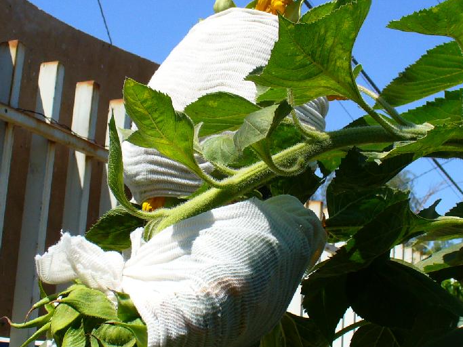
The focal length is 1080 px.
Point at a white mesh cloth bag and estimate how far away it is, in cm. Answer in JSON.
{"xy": [201, 77], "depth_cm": 118.3}
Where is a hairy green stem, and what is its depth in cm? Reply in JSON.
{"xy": [265, 173], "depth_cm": 98.7}
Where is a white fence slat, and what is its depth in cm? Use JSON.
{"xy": [80, 158], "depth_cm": 338.9}
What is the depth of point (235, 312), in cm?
90.2
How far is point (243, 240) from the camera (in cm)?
92.2
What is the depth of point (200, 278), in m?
0.889
